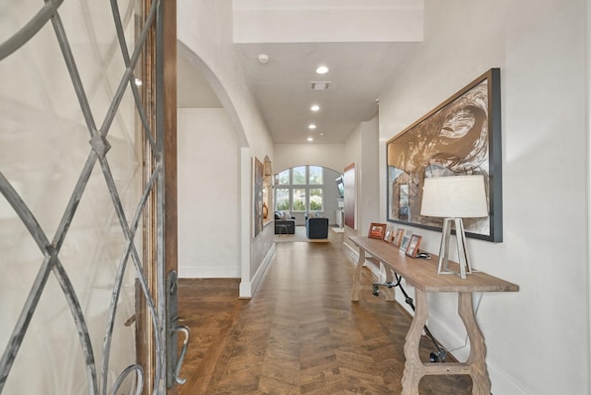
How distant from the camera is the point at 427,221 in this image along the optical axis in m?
2.56

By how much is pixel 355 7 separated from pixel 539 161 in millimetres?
2313

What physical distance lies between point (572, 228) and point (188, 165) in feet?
15.1

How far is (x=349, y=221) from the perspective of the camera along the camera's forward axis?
21.2 feet

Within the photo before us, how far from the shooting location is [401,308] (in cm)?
316

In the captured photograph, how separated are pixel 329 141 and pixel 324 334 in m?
5.77

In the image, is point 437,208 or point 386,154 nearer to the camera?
point 437,208

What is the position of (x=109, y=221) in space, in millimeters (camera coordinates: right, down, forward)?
(-508, 67, 754)

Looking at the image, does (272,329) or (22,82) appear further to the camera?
(272,329)

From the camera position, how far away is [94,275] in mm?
698

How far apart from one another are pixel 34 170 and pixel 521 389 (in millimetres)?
2363

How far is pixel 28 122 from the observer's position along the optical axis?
556 millimetres

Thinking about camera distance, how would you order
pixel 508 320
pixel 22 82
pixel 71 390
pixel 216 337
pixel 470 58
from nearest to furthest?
pixel 22 82 → pixel 71 390 → pixel 508 320 → pixel 470 58 → pixel 216 337

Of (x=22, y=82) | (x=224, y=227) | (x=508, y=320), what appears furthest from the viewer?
(x=224, y=227)

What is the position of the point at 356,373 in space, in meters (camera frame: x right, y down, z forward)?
(0.44, 1.28, 2.00)

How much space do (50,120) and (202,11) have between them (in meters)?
1.90

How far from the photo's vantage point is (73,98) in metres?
0.65

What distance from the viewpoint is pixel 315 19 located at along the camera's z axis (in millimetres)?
2814

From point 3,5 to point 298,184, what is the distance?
586 inches

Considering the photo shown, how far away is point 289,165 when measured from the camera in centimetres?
777

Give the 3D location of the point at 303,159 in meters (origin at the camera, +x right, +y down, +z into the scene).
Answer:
(0.23, -1.07, 7.80)

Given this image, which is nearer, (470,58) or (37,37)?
(37,37)

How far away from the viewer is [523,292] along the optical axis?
155 cm
